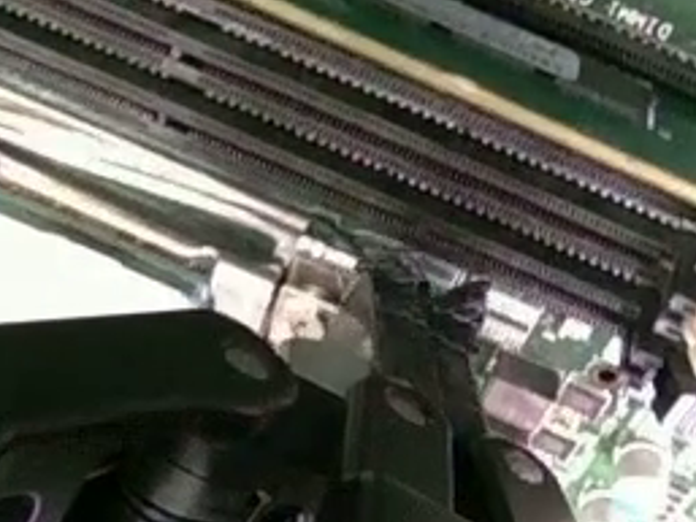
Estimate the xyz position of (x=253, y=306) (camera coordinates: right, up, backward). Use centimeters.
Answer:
(-1.4, -0.7, -16.2)

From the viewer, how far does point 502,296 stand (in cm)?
15.8

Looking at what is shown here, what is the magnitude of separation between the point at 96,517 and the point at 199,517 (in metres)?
0.010

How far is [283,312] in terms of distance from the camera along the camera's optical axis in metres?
0.163

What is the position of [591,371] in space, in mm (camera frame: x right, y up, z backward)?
(36, -17, -161)

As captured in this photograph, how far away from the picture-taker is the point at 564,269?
148mm

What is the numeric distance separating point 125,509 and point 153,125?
65 mm

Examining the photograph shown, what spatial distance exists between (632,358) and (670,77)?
3.5cm

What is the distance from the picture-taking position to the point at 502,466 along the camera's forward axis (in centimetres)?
12.1

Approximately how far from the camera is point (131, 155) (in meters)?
0.157

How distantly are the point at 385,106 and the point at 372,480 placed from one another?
6.2 cm

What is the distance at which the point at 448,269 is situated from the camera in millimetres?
155

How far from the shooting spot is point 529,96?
0.354 ft

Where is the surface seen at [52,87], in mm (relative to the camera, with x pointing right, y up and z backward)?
(-42, 24, -155)

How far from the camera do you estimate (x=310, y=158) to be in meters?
0.150

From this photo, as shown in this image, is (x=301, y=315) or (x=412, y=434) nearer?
(x=412, y=434)

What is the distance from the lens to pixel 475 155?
0.143 meters

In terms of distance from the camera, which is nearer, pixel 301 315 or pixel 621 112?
pixel 621 112

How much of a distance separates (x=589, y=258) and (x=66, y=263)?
0.256 ft

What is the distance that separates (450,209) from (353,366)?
28mm
